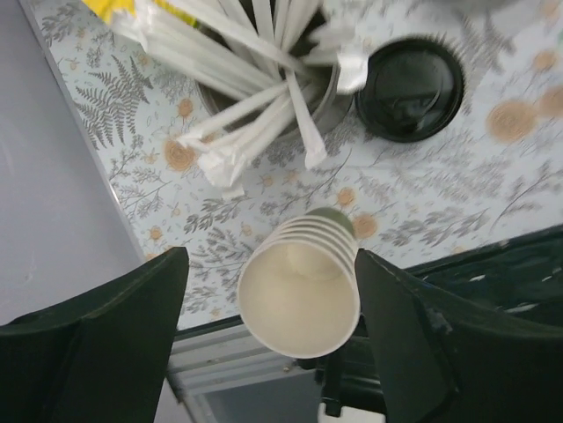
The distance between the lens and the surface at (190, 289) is 0.478 m.
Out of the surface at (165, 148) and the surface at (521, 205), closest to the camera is the surface at (521, 205).
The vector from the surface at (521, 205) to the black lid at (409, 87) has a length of 0.167 m.
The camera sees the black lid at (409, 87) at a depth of 0.313 m.
